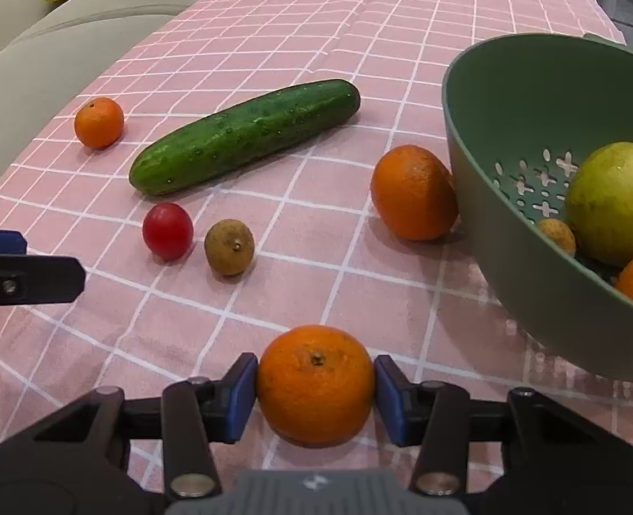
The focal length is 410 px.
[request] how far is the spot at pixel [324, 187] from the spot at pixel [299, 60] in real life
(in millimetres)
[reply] About 180 mm
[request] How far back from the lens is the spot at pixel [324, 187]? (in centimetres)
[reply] About 24.6 cm
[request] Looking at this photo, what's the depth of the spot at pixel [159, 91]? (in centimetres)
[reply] About 36.2 cm
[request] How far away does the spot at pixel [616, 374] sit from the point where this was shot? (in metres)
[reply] About 0.119 m
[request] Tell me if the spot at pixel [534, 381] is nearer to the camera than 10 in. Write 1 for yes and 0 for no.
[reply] 1
